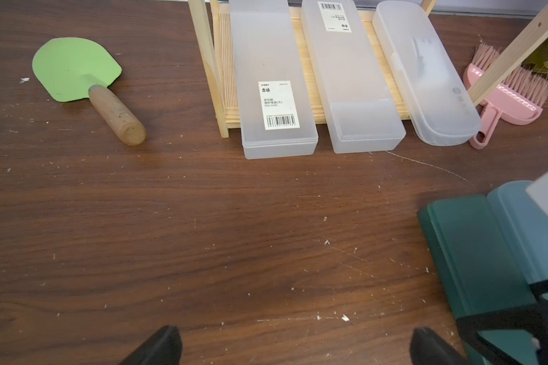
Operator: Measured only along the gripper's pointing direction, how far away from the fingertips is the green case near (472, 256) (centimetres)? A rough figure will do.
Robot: 11
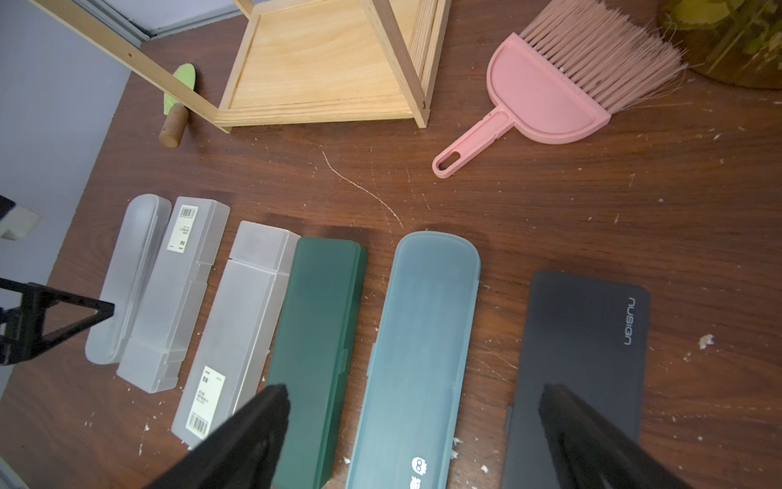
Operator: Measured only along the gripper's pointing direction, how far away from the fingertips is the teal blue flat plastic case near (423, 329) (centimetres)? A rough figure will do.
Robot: 11
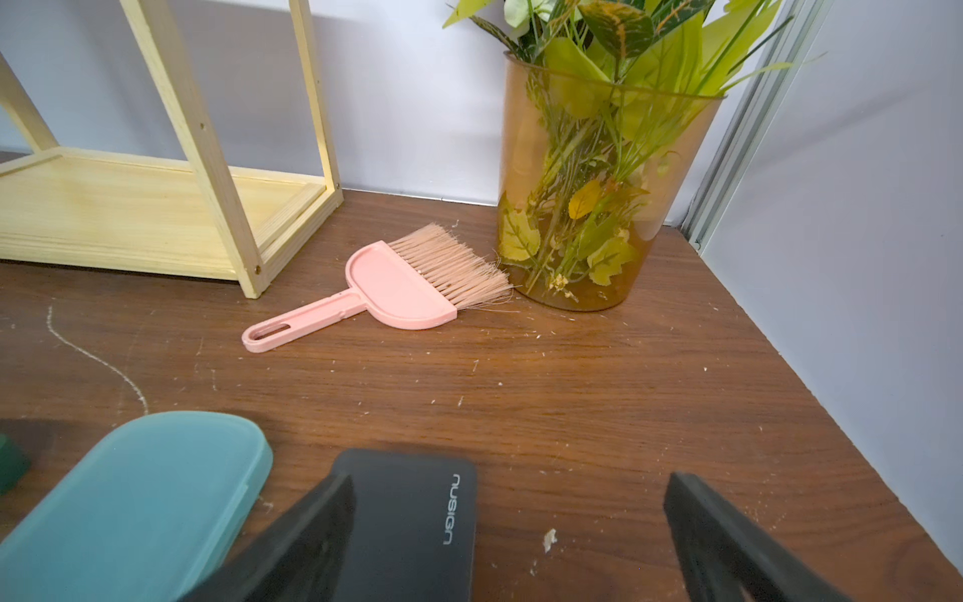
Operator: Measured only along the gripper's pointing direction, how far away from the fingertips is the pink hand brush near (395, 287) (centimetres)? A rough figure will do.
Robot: 22
